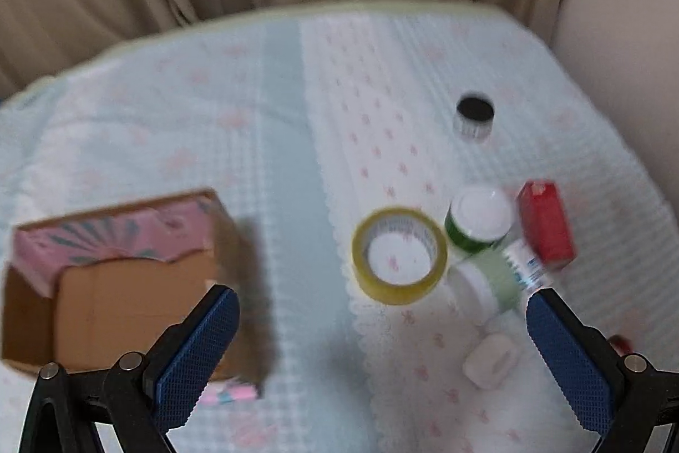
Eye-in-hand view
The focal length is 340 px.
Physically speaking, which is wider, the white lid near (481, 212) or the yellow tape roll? the yellow tape roll
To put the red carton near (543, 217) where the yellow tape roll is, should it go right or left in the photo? left
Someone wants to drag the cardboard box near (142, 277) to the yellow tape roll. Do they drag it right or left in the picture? right
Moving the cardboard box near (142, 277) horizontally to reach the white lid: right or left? right
